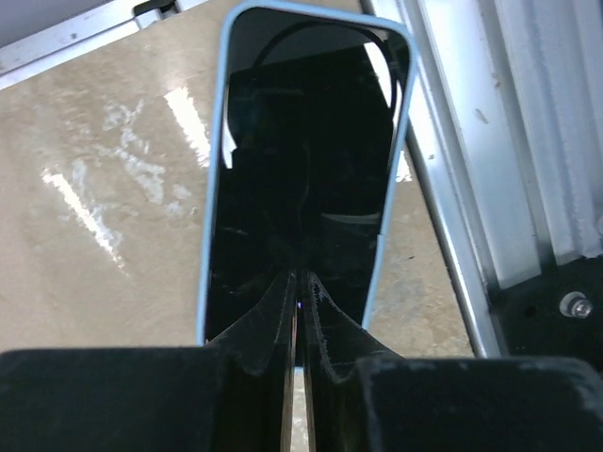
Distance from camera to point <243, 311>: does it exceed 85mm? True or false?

true

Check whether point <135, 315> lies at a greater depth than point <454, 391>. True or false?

true

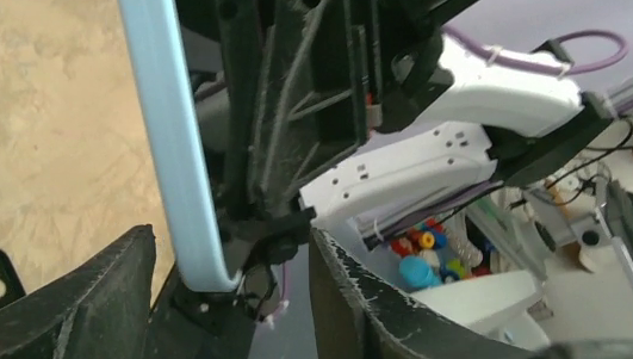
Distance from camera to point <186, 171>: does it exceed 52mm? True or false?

true

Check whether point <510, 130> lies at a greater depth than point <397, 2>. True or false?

true

